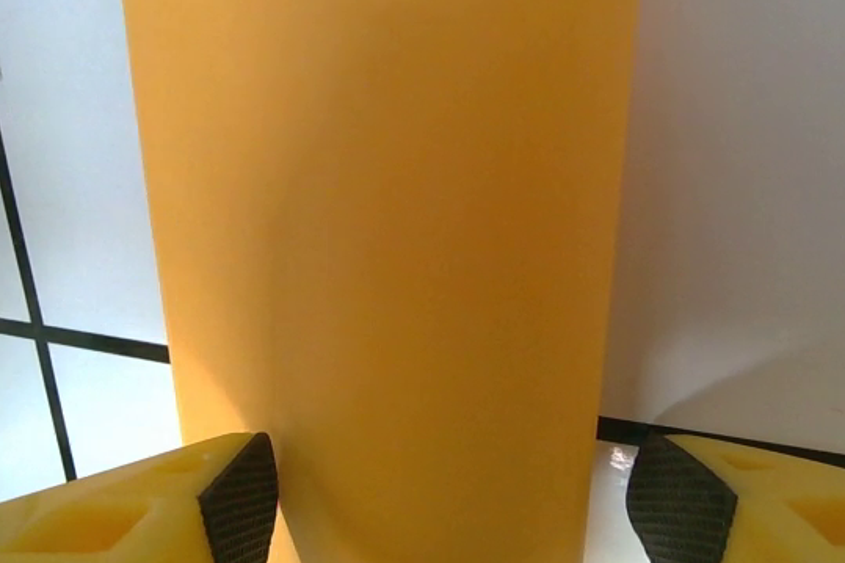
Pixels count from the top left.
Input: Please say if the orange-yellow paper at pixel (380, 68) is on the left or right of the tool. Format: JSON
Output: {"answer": "left"}
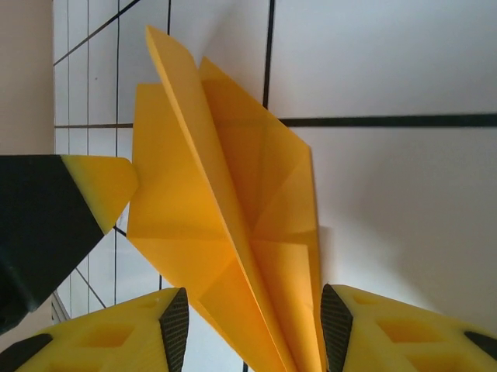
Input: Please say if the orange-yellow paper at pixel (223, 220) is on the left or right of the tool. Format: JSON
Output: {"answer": "left"}
